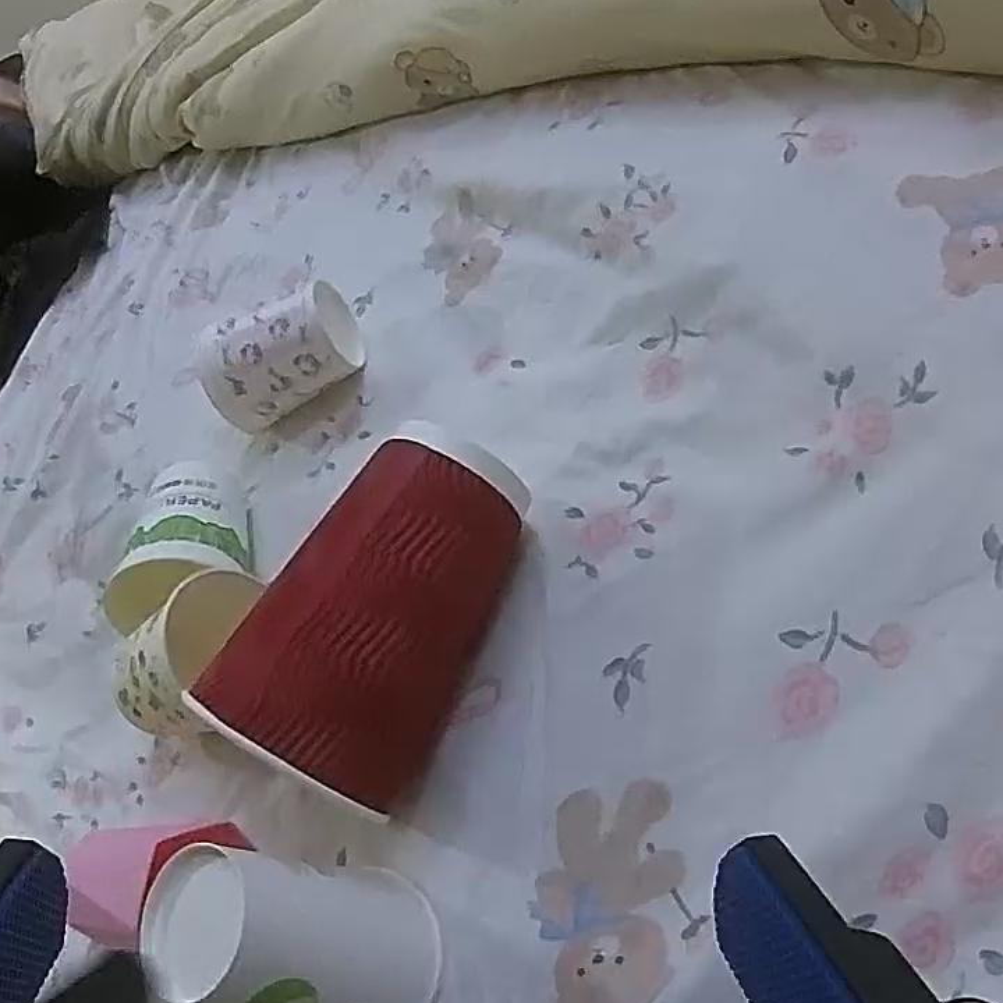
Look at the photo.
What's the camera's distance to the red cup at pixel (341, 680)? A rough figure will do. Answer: Around 276 millimeters
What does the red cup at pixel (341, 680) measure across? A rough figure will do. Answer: Around 74 millimeters
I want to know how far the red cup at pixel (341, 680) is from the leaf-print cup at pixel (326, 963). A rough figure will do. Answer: Around 90 millimeters
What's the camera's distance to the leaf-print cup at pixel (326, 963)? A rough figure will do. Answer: Around 246 millimeters
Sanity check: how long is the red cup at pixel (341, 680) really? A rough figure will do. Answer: Around 130 millimeters
